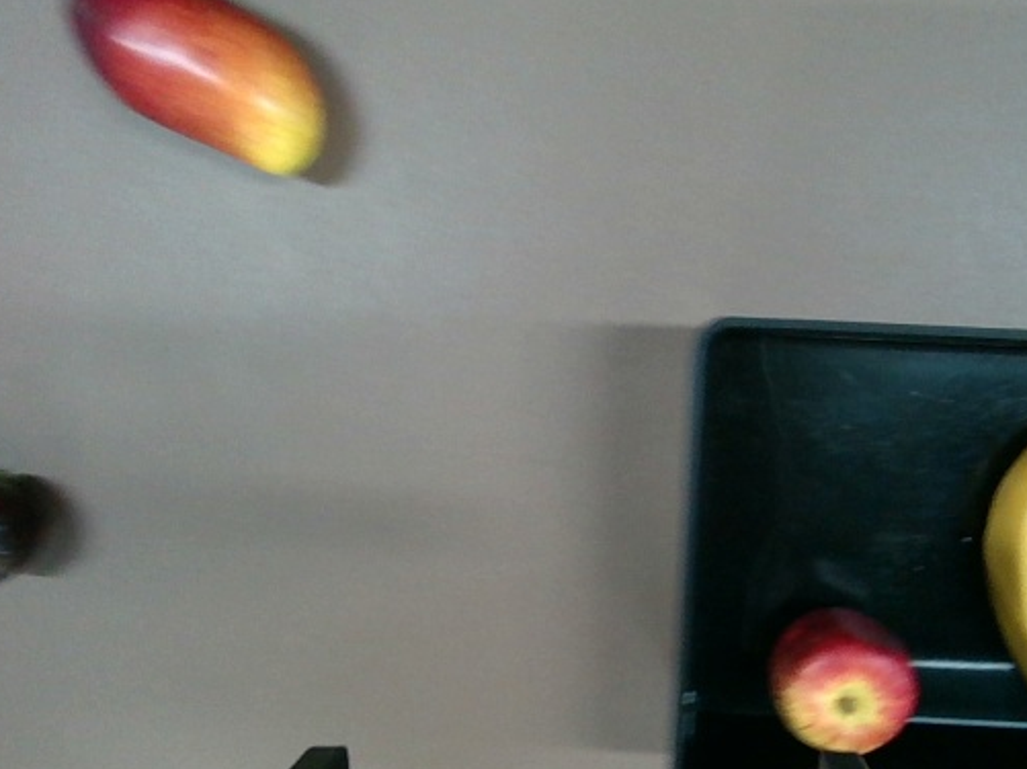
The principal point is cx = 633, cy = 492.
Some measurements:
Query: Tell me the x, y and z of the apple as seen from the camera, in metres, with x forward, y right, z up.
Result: [0.392, 0.102, -0.093]
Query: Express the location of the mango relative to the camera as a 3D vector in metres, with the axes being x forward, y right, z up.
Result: [0.346, -0.189, 0.182]
